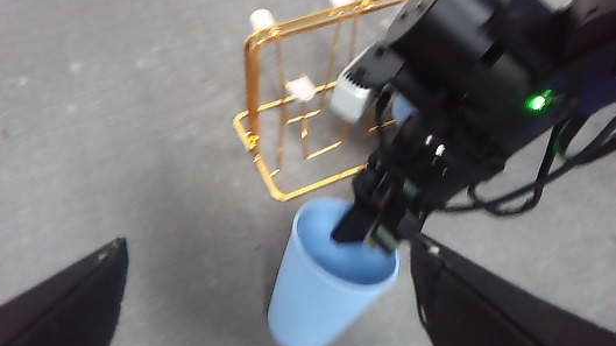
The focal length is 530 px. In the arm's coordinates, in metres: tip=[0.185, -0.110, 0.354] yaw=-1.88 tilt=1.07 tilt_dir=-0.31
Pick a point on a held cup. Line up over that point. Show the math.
Held cup: pixel (325, 291)
Going straight down, the gripper lands: below the image
Error right in the image ~ 0.038 m
Error up in the image ~ 0.097 m
Image right, in the arm's axes = (cos(yaw), sin(yaw)) = (cos(-1.88), sin(-1.88)) = (-0.304, -0.953)
Image up, in the arm's axes = (-sin(yaw), cos(yaw)) = (0.953, -0.304)
Move = error right * image right + error up * image up = 0.038 * (-0.304, -0.953) + 0.097 * (0.953, -0.304) = (0.081, -0.066) m
Goal = tip + move = (0.185, -0.110) + (0.081, -0.066) = (0.266, -0.176) m
Length of the move = sqrt(0.081**2 + (-0.066)**2) = 0.104 m
Lined up already (within 0.02 m)? 0.104 >= 0.02, so no
